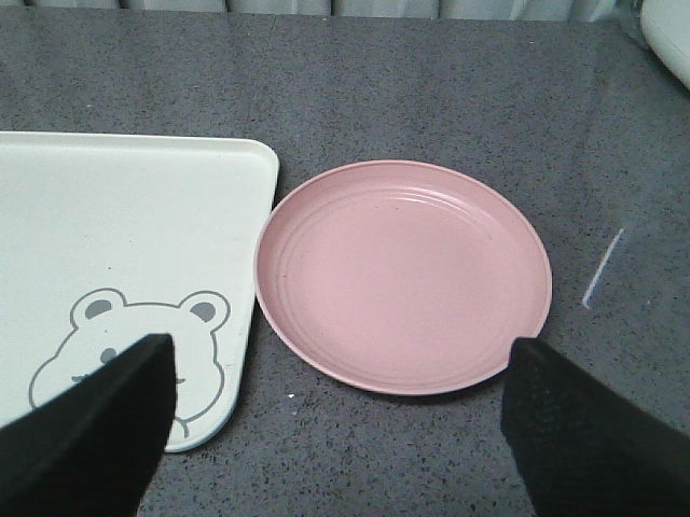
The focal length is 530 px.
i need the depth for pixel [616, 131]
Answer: 50.4 cm
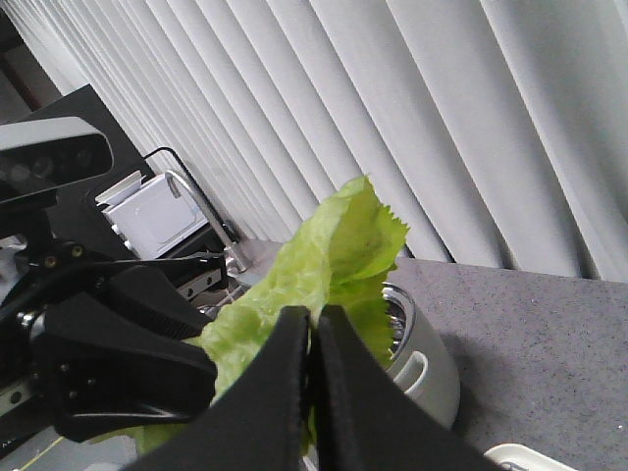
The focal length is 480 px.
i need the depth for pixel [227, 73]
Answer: 111.6 cm
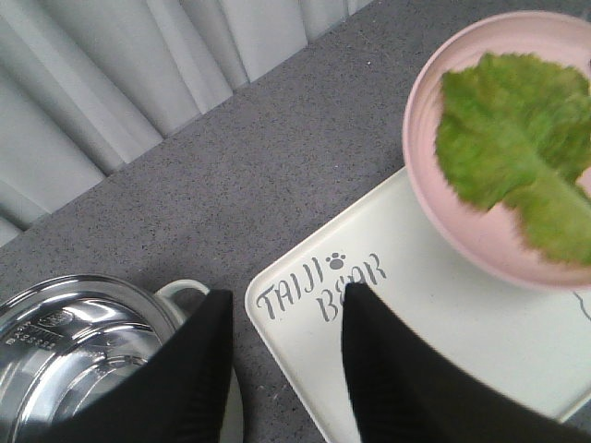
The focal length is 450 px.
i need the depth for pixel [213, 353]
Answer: 9.4 cm
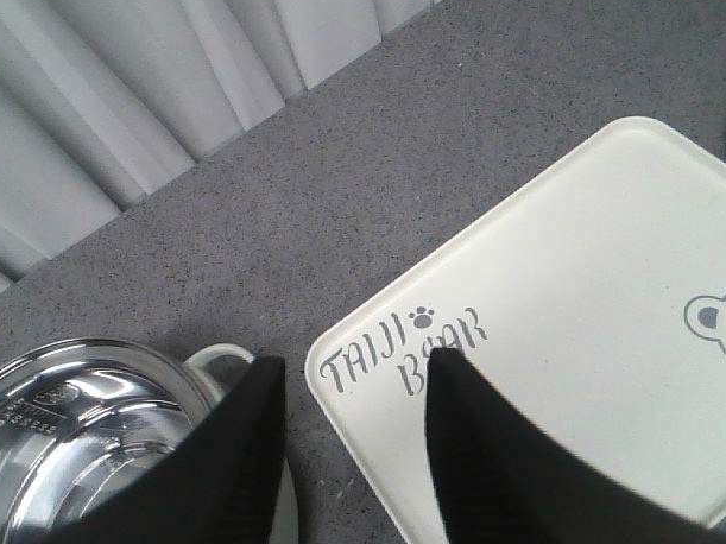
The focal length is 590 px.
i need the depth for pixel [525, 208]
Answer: 50.8 cm
